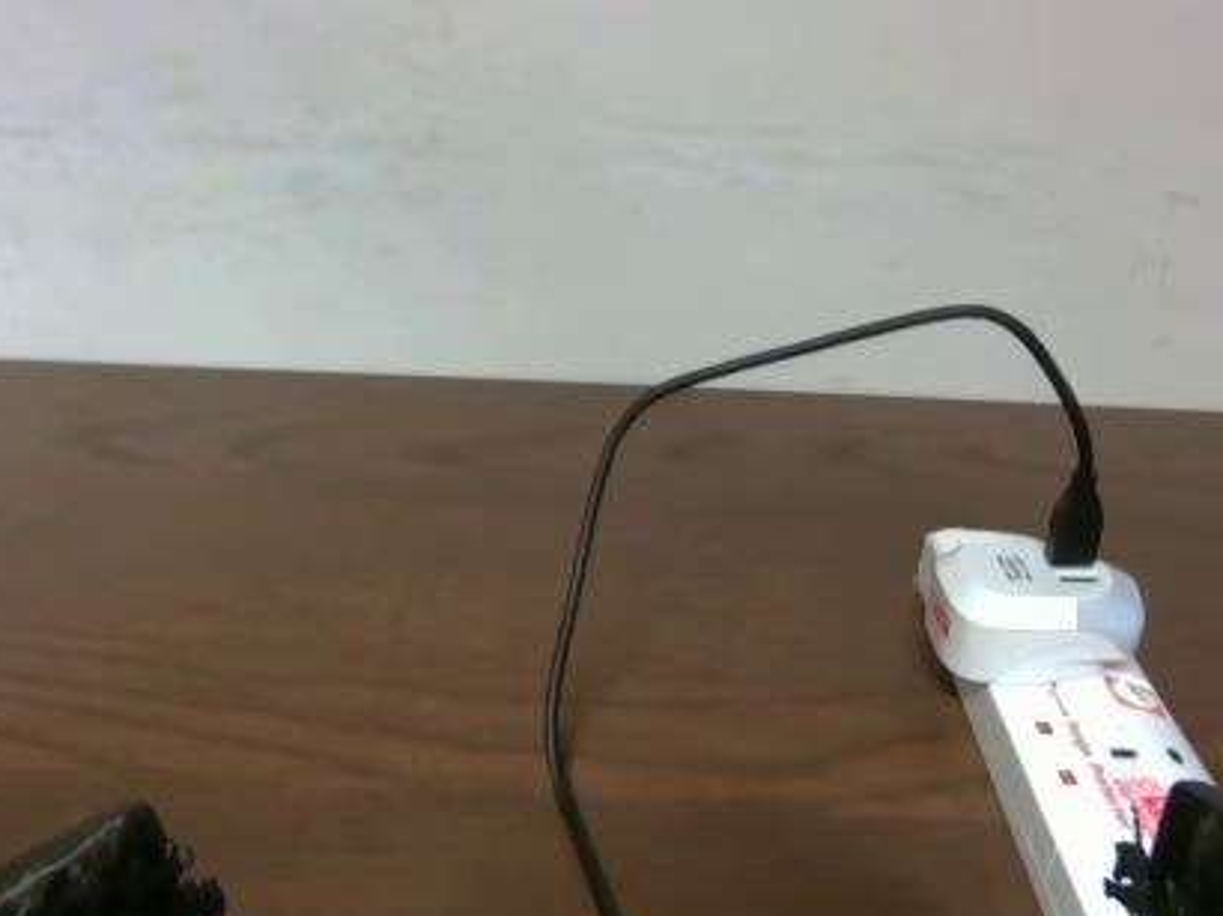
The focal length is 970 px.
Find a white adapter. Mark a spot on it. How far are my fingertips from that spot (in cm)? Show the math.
Where the fingertips would meet: pixel (639, 888), depth ≈ 9.5 cm
White adapter: pixel (1030, 622), depth ≈ 32.8 cm
Forward = object depth - fingertip depth = 32.8 - 9.5 = 23.3 cm
Right of the fingertips ≈ 13.3 cm
Down from the fingertips ≈ -0.4 cm
Straight-line distance = √(forward² + right² + down²) = √(23.3² + 13.3² + (-0.4)²) = 26.8 cm
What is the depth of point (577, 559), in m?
0.403
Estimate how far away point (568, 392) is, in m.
0.606
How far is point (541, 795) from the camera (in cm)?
32.2
